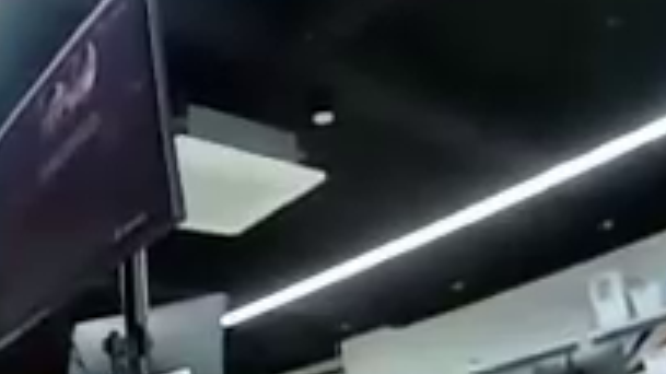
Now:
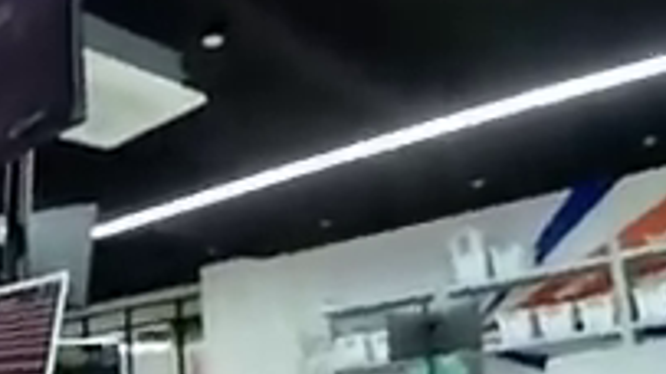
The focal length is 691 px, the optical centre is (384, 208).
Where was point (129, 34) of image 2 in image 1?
[239, 120]
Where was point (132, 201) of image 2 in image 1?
[263, 285]
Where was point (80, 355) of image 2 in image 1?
out of view
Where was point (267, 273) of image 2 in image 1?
[409, 340]
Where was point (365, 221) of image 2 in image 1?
[500, 277]
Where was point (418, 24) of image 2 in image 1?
[524, 73]
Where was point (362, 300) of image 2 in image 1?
[507, 356]
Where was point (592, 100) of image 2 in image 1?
out of view
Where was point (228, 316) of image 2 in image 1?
out of view
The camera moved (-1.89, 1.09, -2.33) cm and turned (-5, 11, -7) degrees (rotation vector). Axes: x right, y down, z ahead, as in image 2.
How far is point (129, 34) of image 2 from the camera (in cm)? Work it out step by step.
Match in image 1: (239, 120)
Lens distortion: too large to triangulate
Depth ≈ 323.5 cm
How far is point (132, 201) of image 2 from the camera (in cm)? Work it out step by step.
Match in image 1: (263, 285)
Lens distortion: too large to triangulate
Depth ≈ 518.0 cm
